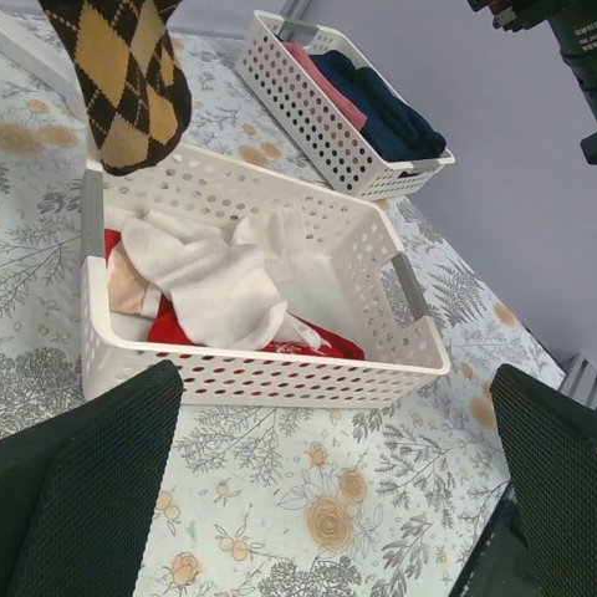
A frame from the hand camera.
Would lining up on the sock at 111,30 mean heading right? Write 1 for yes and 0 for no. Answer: 0
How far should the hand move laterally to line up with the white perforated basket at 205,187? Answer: left by 12 cm
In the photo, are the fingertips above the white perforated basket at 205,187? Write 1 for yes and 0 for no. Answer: 0
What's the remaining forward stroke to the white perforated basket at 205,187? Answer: 31 cm
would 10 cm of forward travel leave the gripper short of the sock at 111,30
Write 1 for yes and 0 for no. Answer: 1
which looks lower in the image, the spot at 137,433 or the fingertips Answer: the spot at 137,433
